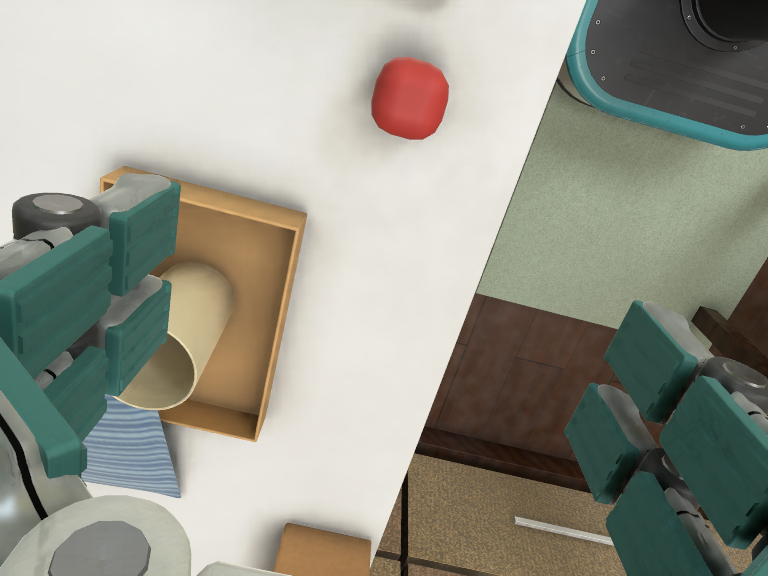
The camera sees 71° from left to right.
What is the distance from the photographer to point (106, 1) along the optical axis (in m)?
0.376

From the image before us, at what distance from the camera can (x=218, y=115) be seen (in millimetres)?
407

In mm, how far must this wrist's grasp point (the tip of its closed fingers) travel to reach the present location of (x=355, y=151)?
291

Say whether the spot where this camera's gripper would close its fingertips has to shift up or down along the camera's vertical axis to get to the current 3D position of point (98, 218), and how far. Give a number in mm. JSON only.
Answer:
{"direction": "up", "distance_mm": 22}

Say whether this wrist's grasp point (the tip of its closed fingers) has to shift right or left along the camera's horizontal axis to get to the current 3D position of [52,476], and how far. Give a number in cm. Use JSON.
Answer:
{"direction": "left", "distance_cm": 3.8}

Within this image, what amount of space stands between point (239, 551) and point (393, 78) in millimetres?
553

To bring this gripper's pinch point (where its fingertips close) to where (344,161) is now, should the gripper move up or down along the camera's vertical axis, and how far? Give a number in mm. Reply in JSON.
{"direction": "up", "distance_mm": 107}

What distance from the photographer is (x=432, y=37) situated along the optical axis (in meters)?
0.378

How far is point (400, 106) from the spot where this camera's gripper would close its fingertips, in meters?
0.235

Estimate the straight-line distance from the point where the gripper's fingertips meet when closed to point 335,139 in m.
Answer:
0.293

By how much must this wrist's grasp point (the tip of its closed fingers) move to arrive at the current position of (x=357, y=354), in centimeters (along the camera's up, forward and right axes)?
(-5.3, 35.0, -2.7)

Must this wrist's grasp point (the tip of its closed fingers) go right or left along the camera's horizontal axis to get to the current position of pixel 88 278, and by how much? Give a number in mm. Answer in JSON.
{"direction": "left", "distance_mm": 57}

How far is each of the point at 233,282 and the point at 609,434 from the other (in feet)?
1.246

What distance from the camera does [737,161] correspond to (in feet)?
3.667

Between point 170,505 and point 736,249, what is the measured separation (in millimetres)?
1238

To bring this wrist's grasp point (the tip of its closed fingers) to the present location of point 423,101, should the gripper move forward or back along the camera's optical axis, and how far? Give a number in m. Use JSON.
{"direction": "forward", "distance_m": 0.196}

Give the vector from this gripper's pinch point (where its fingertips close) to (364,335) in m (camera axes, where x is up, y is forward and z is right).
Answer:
(-0.035, 0.340, -0.020)

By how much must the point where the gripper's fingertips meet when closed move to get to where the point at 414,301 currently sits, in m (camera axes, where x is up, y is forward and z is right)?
(-0.003, 0.323, 0.025)

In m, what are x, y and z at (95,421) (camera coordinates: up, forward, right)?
(-0.029, 0.117, -0.063)

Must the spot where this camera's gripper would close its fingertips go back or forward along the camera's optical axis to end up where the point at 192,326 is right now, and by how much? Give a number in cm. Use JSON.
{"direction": "forward", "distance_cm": 23.5}
